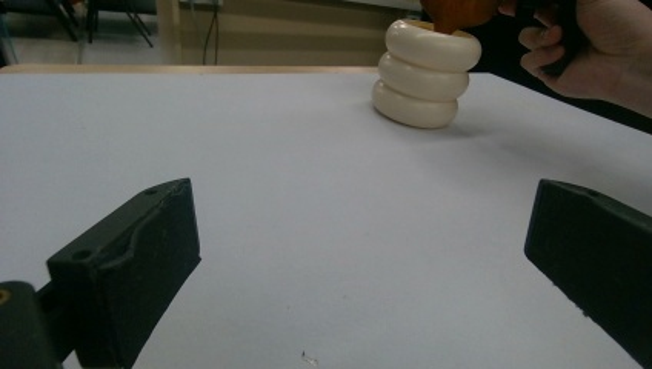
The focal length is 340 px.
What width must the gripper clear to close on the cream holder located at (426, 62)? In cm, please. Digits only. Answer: 10
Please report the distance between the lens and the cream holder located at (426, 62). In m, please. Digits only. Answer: 0.34
